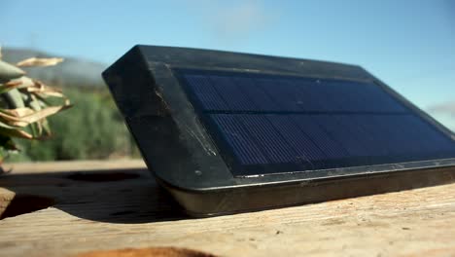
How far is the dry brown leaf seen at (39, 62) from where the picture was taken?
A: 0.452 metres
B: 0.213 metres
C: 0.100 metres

A

